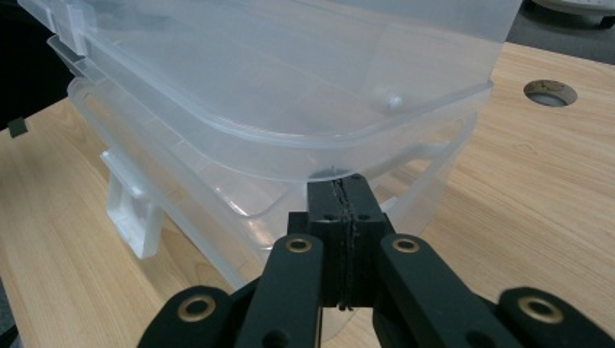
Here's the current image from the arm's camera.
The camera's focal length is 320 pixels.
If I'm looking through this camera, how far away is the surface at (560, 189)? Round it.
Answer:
27 cm or so.
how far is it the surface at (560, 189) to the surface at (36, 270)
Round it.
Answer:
Somewhere around 47 cm.
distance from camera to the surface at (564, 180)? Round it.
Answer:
Roughly 27 cm.
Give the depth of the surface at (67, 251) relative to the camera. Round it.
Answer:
Approximately 30 cm.
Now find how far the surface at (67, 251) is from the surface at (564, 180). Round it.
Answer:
Approximately 46 cm.
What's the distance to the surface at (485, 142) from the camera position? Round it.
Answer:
I'd estimate 31 cm.
